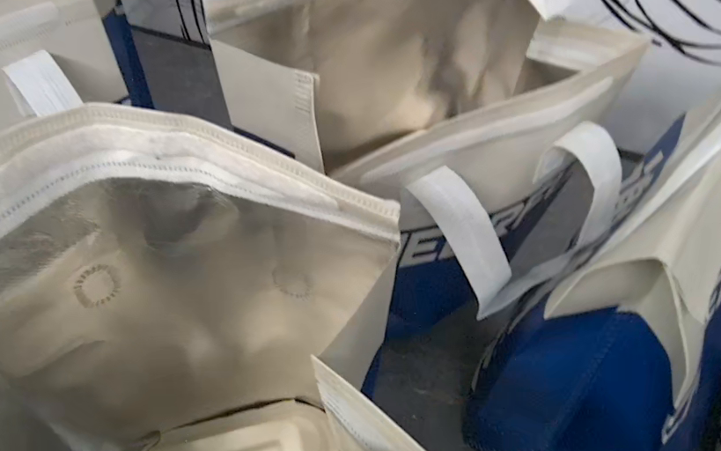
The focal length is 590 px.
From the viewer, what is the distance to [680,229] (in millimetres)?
240

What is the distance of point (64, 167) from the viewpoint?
0.692 ft

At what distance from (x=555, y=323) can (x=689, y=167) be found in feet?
0.307

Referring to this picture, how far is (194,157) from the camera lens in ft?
0.708

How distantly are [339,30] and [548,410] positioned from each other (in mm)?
250

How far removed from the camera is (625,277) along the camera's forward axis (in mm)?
278

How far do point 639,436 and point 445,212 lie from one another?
0.157m

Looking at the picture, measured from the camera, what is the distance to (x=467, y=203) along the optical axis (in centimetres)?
31.1

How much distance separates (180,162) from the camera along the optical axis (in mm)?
216

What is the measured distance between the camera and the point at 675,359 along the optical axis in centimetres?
27.5

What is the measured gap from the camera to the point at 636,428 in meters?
0.316

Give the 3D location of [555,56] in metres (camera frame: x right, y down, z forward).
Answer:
(0.112, -0.089, 0.352)

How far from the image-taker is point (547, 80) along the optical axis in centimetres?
36.7

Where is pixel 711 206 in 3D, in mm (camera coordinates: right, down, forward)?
(150, -7, 255)

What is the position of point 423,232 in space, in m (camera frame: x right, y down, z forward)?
(0.039, 0.005, 0.370)

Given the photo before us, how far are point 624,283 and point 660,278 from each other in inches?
0.61
